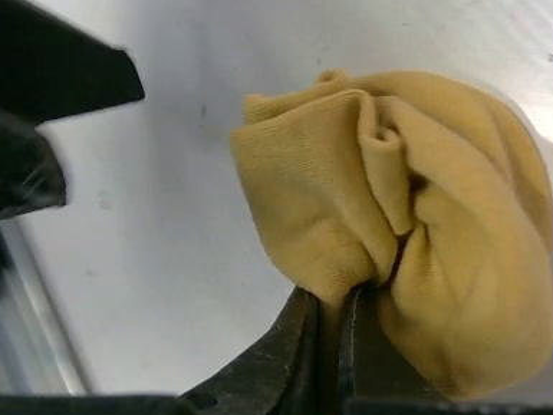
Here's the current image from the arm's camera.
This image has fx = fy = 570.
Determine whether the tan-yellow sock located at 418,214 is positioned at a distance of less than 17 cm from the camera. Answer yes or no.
Yes.
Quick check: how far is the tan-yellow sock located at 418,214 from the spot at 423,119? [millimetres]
Best guess: 20 mm.
